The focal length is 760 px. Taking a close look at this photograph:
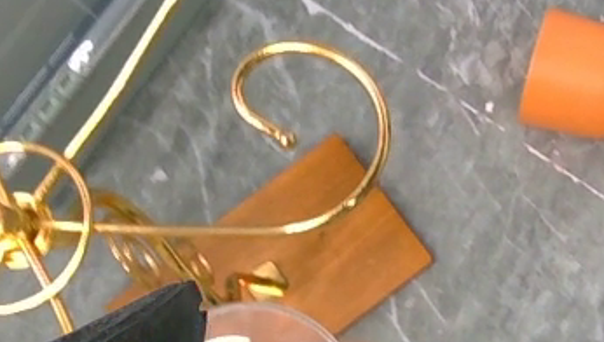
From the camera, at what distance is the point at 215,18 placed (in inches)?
24.88

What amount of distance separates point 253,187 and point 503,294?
205mm

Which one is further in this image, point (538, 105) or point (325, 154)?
point (325, 154)

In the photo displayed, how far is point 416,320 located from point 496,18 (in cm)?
23.9

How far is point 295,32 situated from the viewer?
2.008 ft

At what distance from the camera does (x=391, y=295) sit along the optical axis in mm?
541

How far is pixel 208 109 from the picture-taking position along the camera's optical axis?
0.62m

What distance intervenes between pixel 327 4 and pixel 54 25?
8.04 inches

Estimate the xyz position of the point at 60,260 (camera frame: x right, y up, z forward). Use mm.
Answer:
(-182, -71, 622)

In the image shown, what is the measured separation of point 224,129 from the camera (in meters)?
0.61

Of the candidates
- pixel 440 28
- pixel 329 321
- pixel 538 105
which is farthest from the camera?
pixel 440 28

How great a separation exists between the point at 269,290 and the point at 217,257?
0.05 m

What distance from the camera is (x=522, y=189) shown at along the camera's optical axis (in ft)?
1.77

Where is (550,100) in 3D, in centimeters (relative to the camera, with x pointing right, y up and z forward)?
(16.4, 4.7, 48.1)

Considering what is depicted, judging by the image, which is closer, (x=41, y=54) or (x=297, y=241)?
(x=41, y=54)

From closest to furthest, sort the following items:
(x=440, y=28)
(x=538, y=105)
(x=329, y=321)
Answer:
1. (x=538, y=105)
2. (x=329, y=321)
3. (x=440, y=28)

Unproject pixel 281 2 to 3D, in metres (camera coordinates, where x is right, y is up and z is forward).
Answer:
(-0.013, 0.133, 0.621)

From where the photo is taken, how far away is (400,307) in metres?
0.54

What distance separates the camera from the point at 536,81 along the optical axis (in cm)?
47.7

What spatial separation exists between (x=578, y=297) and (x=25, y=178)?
39.2 cm

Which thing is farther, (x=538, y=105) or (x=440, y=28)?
(x=440, y=28)

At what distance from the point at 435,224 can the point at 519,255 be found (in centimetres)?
6.6

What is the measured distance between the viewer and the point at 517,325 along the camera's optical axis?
20.37 inches
